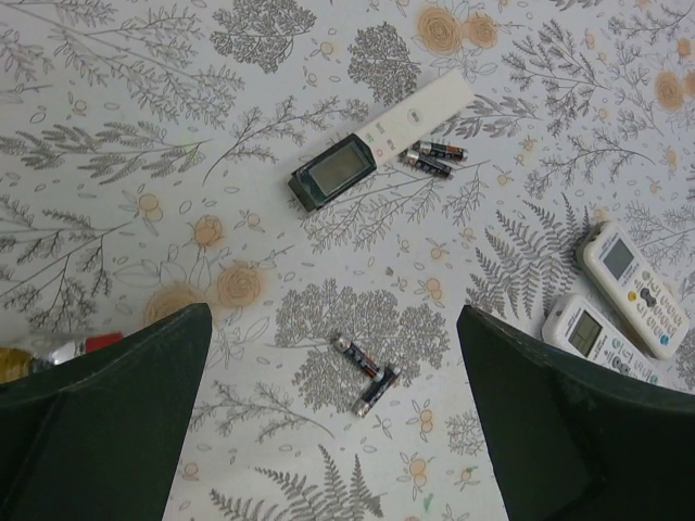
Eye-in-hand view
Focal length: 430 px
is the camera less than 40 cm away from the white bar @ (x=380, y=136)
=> Yes.
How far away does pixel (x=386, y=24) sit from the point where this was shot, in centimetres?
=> 31.8 cm.
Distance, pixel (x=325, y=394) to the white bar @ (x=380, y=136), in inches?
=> 7.0 in.
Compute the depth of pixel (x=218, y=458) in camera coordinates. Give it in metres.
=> 0.262 m.
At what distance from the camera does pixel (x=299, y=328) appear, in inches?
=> 11.2 in.
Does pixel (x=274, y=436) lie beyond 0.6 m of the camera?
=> No.
